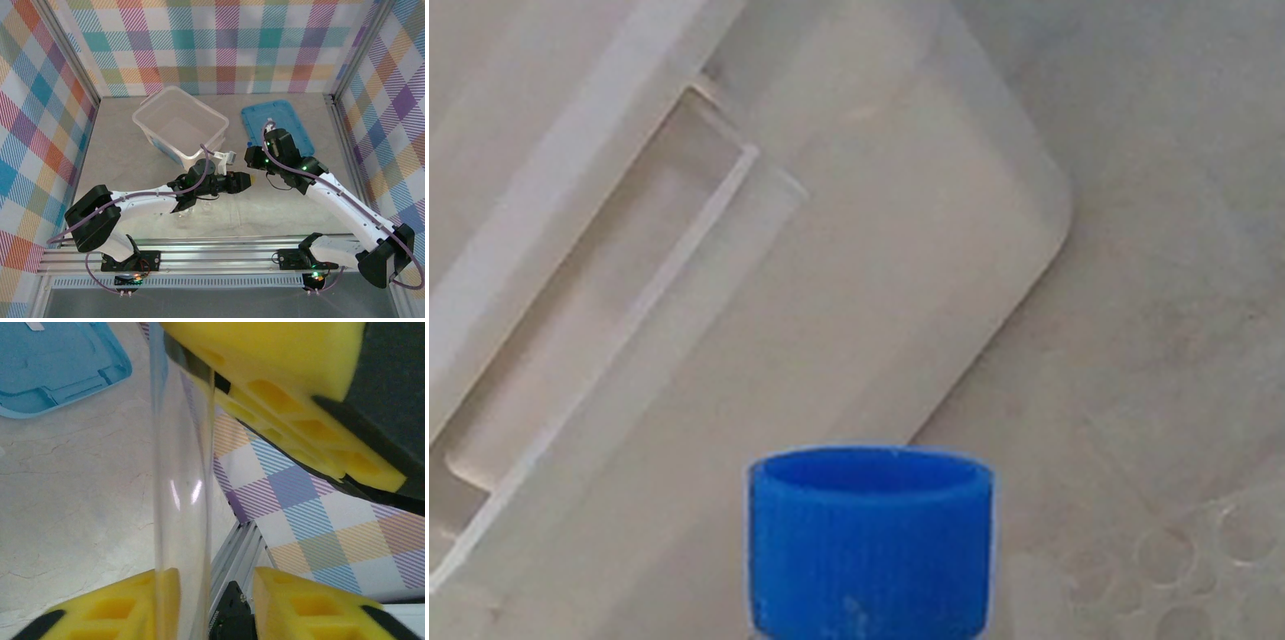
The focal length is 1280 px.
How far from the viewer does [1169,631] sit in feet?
1.00

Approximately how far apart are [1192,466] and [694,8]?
0.18 m

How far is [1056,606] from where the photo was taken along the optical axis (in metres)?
0.33

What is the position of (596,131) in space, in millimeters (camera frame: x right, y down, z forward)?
(-43, -30, 216)

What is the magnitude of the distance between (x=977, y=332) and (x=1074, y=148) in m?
0.06

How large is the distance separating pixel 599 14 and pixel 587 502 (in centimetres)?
27.9

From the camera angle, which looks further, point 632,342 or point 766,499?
point 632,342

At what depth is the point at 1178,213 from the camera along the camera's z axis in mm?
348

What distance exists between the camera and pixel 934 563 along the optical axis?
2.87 inches

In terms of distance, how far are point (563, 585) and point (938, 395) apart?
0.12 meters

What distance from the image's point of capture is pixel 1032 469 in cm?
34.3

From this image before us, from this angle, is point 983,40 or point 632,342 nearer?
point 632,342

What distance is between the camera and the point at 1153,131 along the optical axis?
14.23 inches

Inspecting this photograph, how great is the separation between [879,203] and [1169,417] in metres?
0.10

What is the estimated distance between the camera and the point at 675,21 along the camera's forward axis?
214mm

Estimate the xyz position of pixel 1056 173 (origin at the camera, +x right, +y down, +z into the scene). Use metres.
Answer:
(0.052, -0.037, 0.344)

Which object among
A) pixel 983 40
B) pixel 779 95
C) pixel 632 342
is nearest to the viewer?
pixel 632 342

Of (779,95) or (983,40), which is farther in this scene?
(983,40)

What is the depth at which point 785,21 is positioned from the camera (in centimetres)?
23.7

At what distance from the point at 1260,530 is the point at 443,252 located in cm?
34.0

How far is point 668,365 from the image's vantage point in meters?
0.22

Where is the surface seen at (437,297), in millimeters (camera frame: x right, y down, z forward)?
(-73, -4, 223)

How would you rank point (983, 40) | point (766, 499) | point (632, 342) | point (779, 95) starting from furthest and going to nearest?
point (983, 40)
point (779, 95)
point (632, 342)
point (766, 499)
